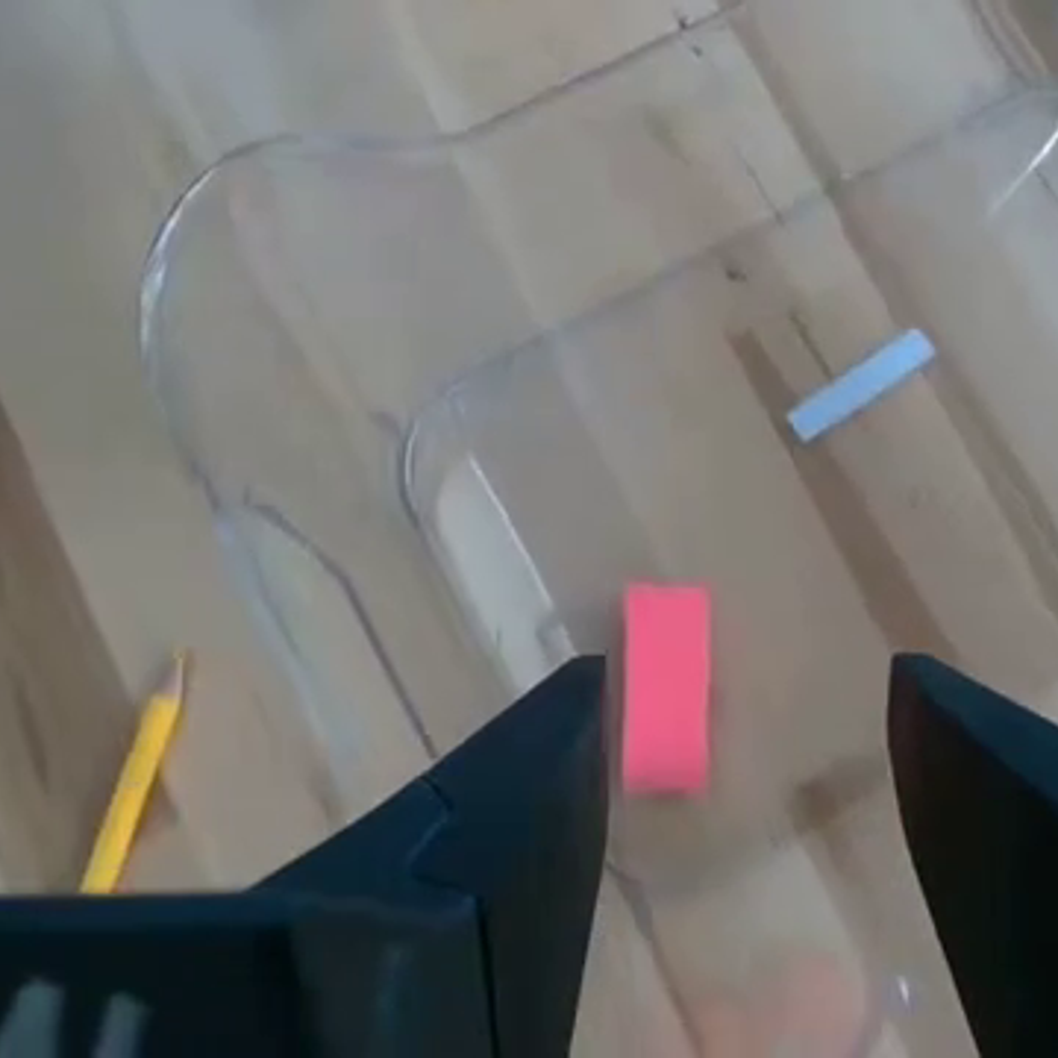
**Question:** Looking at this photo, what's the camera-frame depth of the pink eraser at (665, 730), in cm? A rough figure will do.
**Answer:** Maybe 24cm.

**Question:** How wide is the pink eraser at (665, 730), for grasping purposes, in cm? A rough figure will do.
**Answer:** It measures about 2cm.

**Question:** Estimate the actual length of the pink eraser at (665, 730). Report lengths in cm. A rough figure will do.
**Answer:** My estimate is 5cm.

